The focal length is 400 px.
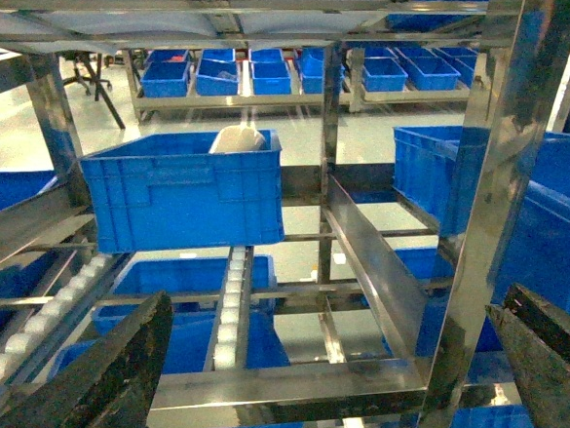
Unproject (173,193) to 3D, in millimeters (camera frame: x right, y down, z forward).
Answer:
(-175, -32, 639)

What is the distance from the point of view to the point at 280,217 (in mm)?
686

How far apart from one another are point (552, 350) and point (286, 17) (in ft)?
1.796

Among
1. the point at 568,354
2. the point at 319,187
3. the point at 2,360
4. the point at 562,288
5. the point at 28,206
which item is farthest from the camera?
the point at 319,187

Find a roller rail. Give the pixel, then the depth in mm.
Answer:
(232, 305), 529 mm

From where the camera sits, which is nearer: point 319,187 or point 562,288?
point 562,288

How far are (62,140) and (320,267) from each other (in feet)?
2.469

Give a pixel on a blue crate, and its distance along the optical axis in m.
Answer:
(183, 192), 0.640 m

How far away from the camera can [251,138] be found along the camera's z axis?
0.904 meters

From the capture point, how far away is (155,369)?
0.298 feet

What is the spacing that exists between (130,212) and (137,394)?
1.990 feet

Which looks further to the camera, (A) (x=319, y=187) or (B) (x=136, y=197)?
(A) (x=319, y=187)

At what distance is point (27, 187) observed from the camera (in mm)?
1114

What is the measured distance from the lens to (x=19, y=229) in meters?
0.832

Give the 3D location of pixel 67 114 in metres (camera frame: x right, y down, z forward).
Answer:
(-0.500, -0.230, 0.939)

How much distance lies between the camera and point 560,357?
0.078m

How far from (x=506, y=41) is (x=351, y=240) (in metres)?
0.570

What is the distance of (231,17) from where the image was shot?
522mm

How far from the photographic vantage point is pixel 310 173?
106.3cm
